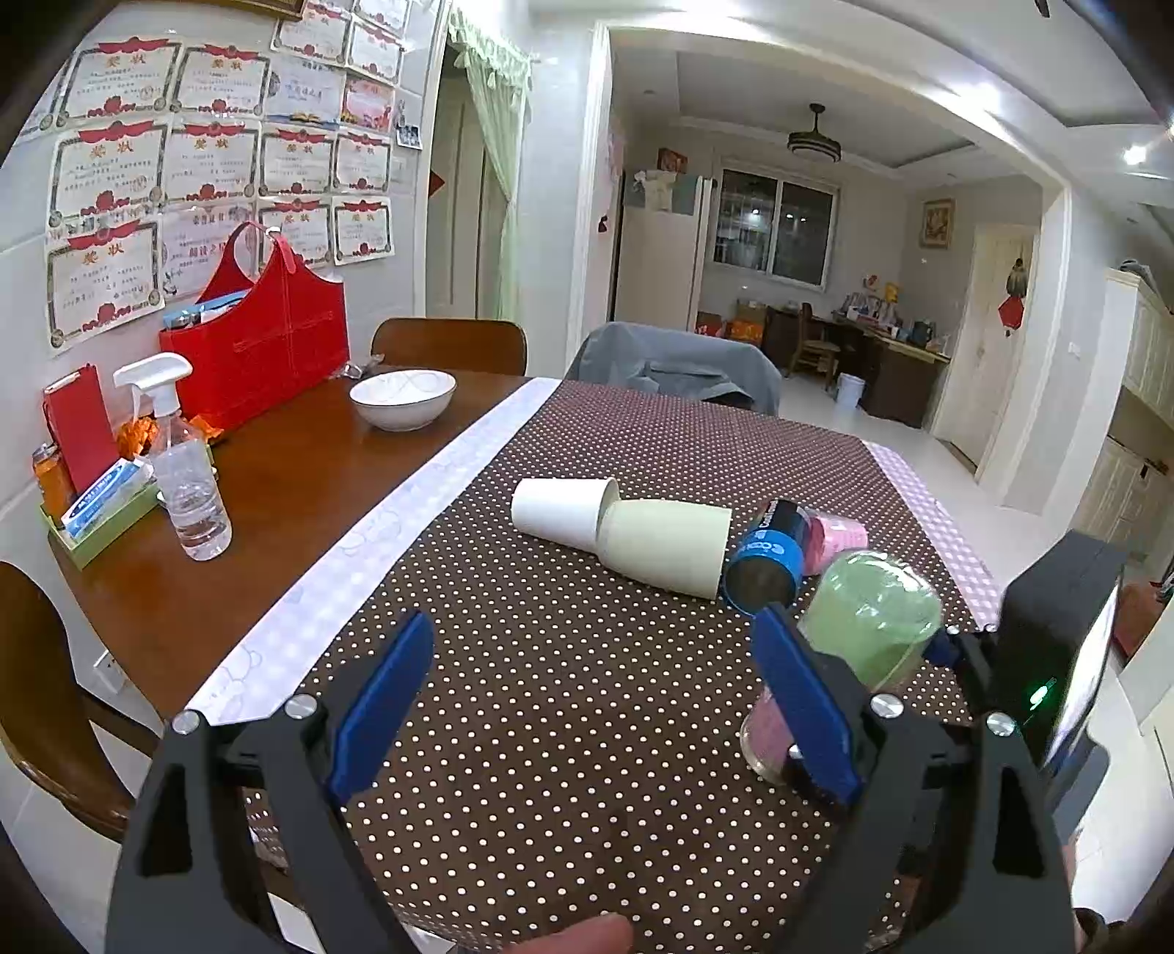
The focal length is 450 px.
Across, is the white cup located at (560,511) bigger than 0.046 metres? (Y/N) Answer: Y
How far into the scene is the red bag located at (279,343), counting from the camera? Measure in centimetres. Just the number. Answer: 66.0
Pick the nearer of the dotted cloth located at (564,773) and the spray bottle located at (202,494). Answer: dotted cloth
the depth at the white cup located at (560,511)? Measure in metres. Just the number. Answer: 0.393
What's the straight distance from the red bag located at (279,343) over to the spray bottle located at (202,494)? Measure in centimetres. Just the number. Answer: 47.3
